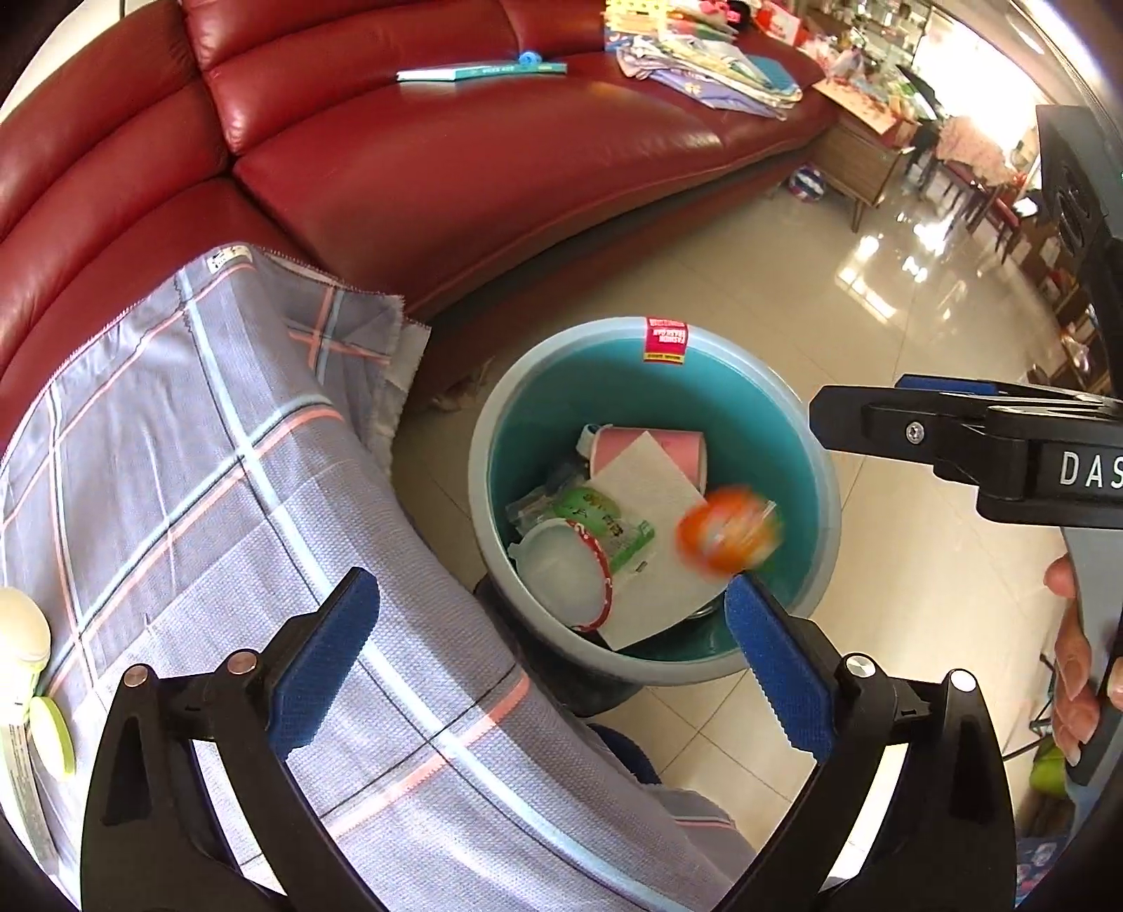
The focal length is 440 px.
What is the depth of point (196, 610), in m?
0.132
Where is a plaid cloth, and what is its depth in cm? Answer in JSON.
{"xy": [210, 457], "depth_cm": 16.2}
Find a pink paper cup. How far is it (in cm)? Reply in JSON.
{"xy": [673, 449], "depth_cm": 32.1}
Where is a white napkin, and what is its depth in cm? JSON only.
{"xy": [652, 491], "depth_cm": 31.4}
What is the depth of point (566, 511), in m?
0.288
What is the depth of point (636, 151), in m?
0.506
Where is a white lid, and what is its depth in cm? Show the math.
Position in the image: (565, 572)
Edge pixels: (531, 529), (606, 617)
Apparent size = sqrt((606 - 531)**2 + (617 - 529)**2) = 116 px
Real size ~ 7.0 cm
Depth = focal length * real size / apparent size = 440 * 7.0 / 116 = 26.6 cm
